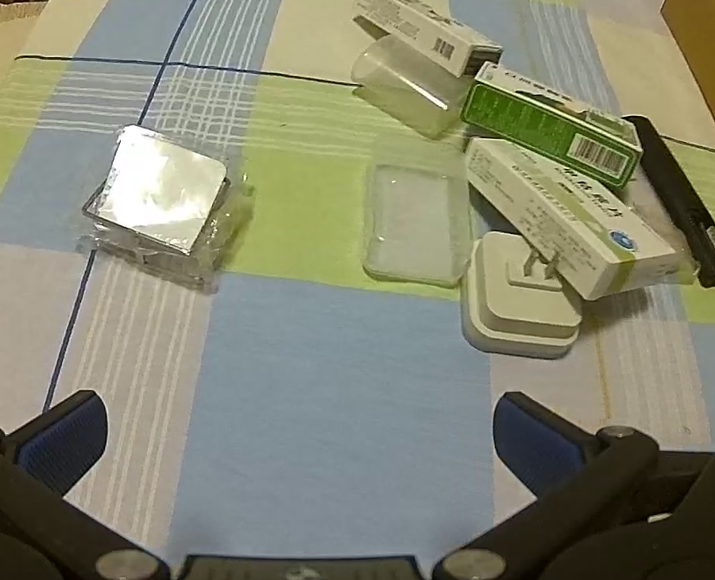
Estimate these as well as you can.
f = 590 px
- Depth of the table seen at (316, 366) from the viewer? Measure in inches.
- 11.5 in
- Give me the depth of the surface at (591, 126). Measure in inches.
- 13.1 in
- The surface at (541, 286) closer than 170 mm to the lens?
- no
